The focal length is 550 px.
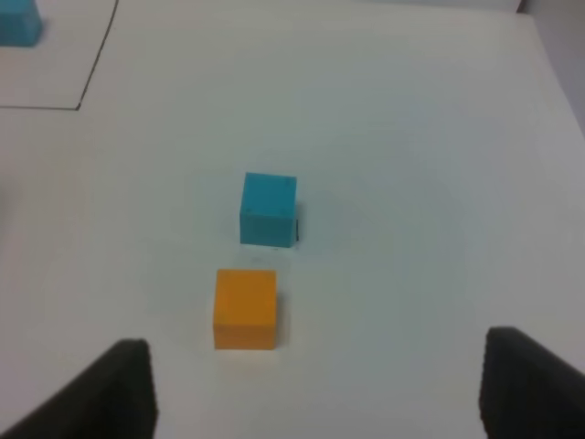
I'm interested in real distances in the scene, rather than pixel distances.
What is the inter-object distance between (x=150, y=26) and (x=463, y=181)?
1.291 feet

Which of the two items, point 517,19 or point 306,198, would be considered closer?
point 306,198

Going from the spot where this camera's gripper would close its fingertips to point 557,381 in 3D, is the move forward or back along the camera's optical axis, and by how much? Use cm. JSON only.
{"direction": "back", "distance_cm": 2.8}

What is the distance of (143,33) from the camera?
0.625m

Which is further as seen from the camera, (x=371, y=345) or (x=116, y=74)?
(x=116, y=74)

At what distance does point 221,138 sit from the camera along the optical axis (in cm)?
51.7

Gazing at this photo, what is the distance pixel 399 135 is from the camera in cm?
52.7

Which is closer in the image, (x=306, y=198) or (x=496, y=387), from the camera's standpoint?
(x=496, y=387)

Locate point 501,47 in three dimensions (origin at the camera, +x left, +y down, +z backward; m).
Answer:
(-0.239, -0.199, -0.629)

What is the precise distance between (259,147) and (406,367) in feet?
0.790

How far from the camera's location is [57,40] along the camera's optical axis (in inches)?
23.85

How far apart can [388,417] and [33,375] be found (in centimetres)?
23.0

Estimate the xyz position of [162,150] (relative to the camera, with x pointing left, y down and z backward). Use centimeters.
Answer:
(11.7, -6.6, -50.3)

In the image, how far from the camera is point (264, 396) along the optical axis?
0.358 metres

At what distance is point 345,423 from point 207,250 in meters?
0.167

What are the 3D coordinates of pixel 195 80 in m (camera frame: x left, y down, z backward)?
(0.099, -0.147, -0.573)

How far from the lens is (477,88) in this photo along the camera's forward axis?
57.8cm

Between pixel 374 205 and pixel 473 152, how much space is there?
12.0 cm

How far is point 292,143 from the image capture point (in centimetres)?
51.6

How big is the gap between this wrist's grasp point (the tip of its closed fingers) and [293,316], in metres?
0.279

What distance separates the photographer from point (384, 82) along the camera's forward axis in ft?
1.905

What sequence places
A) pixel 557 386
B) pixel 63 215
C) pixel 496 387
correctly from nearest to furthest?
pixel 557 386
pixel 496 387
pixel 63 215

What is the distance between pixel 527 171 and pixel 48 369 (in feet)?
1.382

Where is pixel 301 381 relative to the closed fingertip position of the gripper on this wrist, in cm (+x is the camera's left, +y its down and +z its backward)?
(-0.2, 7.4, -24.5)

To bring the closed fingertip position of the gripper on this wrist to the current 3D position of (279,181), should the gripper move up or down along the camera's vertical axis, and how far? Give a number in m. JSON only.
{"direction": "up", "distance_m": 0.063}

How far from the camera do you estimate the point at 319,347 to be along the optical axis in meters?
0.382

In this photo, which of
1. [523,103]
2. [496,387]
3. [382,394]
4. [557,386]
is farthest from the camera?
[523,103]
